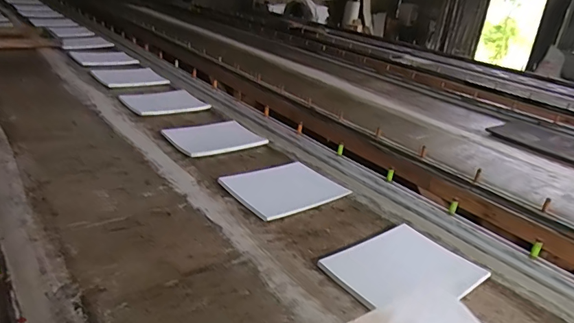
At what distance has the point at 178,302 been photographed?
0.692 m

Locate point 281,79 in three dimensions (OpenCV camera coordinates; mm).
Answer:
(-31, -427, 2208)

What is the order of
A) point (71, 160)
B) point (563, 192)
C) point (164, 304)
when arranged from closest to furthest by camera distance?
point (164, 304), point (71, 160), point (563, 192)

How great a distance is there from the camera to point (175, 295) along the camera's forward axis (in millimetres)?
707

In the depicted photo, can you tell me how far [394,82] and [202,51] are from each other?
126.3 cm

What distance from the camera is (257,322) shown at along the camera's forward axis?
68.0cm

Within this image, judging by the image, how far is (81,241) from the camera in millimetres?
809

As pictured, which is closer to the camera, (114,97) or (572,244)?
(572,244)

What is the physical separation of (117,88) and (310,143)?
0.893 m

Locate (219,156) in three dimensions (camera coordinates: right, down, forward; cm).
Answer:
(-19.9, -1.4, 124.2)

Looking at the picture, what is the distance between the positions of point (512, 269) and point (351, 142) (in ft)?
2.915

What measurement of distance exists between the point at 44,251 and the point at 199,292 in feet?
1.016

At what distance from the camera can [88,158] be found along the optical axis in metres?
1.157

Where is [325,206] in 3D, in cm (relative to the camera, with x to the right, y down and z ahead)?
(9.3, 11.0, 102.9)

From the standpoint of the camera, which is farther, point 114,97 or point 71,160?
point 114,97

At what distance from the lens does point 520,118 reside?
2074 mm

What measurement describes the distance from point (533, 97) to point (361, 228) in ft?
6.938

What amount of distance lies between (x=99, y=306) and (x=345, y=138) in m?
1.217

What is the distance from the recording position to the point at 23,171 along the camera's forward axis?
1.041 m

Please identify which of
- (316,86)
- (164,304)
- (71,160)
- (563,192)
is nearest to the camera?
(164,304)

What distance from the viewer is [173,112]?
5.039 feet

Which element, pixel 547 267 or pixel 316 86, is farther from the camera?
pixel 316 86

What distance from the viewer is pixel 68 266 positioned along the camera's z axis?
744 mm
